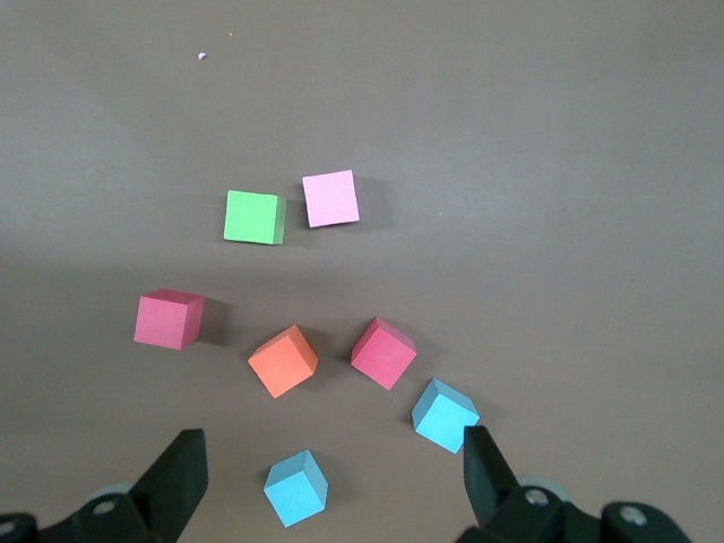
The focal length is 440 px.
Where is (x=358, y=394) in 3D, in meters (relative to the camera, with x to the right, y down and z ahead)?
(-0.009, 0.168, 0.607)

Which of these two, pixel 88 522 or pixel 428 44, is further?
pixel 428 44

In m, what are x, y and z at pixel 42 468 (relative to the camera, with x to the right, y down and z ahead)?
(-0.464, 0.281, 0.624)

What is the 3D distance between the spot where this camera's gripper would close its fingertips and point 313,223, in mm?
374

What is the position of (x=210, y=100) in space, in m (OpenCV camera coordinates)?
(-0.200, -0.225, 0.566)

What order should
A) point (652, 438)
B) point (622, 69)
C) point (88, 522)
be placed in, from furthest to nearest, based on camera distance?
point (652, 438) > point (622, 69) > point (88, 522)

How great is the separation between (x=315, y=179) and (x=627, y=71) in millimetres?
422

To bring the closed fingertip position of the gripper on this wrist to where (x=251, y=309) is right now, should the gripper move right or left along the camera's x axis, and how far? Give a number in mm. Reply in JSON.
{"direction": "left", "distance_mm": 143}

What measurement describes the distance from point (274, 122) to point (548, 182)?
0.37 m

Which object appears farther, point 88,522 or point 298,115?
point 298,115

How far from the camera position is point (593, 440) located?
60.8 centimetres

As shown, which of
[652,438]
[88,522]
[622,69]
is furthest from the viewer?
[652,438]

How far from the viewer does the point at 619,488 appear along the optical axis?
2.018ft

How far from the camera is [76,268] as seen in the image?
1.945ft

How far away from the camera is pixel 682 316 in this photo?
1.923 ft

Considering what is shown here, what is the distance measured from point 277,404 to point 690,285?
0.58 meters

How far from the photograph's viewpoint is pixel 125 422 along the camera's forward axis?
61.5cm

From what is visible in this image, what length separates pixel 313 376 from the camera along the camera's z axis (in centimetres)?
60.5

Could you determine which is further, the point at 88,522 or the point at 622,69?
the point at 622,69

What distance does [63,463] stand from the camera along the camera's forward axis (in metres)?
0.62

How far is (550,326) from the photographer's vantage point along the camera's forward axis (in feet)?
1.94

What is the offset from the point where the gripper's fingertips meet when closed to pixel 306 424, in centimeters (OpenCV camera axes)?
(-7.1, 15.3, 44.9)

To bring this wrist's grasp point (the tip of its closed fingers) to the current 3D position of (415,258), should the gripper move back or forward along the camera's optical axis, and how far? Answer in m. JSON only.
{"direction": "forward", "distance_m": 0.420}

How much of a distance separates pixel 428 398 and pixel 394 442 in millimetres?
93

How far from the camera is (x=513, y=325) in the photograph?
23.29 inches

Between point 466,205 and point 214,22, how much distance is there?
40.1 cm

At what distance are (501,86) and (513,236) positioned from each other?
0.19 metres
